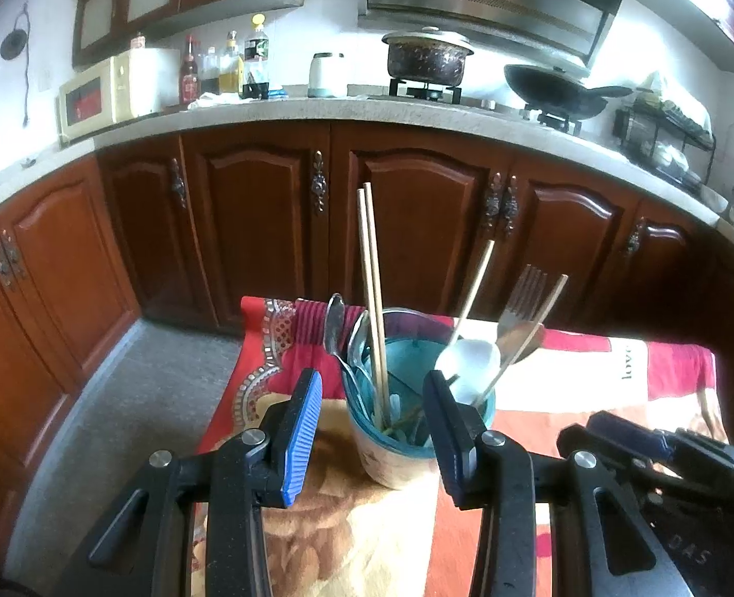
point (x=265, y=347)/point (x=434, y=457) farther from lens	point (x=265, y=347)
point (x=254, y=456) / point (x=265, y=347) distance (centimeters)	36
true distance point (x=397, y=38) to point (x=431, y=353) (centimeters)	79
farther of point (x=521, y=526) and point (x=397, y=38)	point (x=397, y=38)
